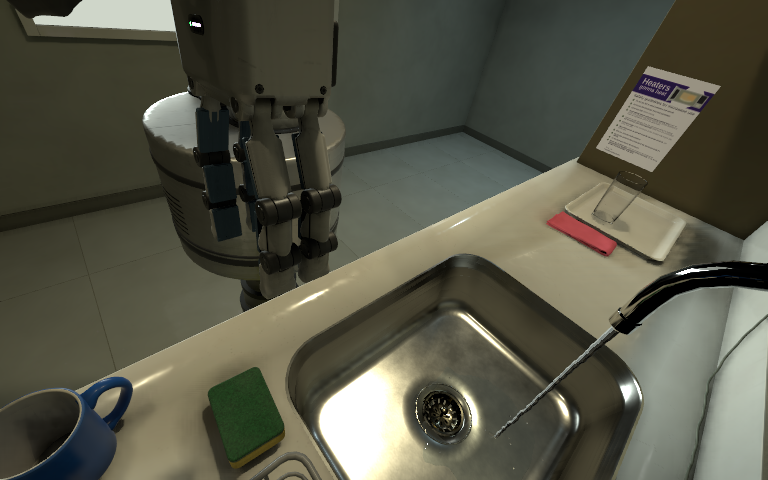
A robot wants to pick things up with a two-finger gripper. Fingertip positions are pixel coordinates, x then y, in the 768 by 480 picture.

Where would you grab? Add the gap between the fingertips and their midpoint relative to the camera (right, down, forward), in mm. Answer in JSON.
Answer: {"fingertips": [[210, 437], [280, 398]], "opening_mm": 86, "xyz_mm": [-174, 226, 400]}

